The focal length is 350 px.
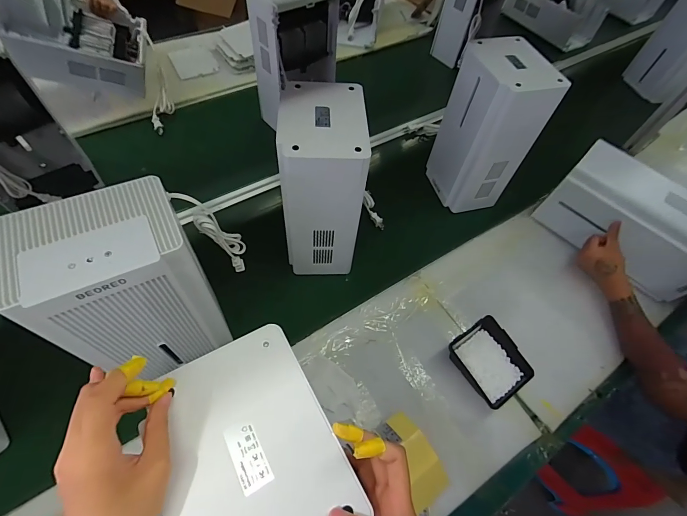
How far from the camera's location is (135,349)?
1.700 feet

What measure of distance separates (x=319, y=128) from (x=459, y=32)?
984 mm

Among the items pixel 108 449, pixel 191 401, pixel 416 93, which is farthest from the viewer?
pixel 416 93

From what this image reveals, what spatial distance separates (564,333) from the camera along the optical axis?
0.803 metres

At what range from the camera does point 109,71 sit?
949 millimetres

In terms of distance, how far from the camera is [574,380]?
0.755m

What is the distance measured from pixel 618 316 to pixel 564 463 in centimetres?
58.7

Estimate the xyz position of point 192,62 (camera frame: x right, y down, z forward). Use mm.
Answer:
(-515, -666, 1181)

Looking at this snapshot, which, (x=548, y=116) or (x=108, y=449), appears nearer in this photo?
(x=108, y=449)

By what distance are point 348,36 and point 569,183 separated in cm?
98.5

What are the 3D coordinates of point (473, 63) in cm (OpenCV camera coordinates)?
(27.1, -40.4, 72.0)

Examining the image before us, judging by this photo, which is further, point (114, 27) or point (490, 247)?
point (114, 27)

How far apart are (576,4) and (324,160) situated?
1.603 meters

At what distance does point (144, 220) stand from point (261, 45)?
2.175ft

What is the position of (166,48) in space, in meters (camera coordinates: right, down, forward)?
(-0.612, -0.725, 1.200)

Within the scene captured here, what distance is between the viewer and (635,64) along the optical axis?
1.323 m

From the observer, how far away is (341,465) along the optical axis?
29.6 cm

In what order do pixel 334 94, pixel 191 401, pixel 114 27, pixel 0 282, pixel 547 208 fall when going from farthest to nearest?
pixel 114 27
pixel 547 208
pixel 334 94
pixel 0 282
pixel 191 401

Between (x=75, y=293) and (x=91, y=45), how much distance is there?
0.925m

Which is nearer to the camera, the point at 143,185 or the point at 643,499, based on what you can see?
the point at 143,185

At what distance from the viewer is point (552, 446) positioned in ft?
2.100

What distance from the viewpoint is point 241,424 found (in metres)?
0.304

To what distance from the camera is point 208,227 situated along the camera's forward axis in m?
0.565
